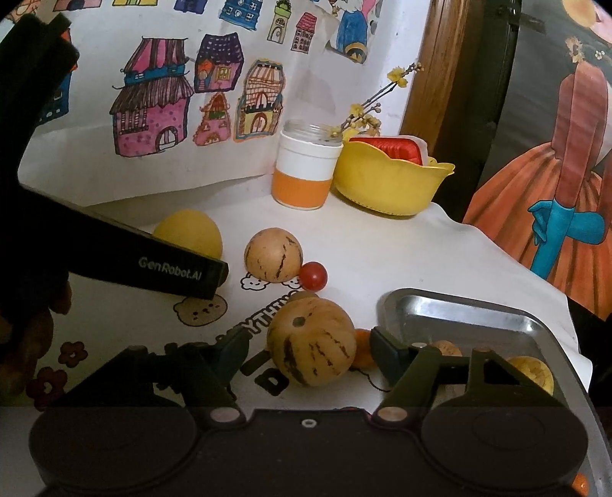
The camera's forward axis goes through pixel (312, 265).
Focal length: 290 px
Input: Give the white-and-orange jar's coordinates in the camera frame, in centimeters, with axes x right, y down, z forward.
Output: (-0.6, -11.3, 34.2)
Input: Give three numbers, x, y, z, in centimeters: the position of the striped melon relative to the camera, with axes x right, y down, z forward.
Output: (0.1, 3.7, 13.6)
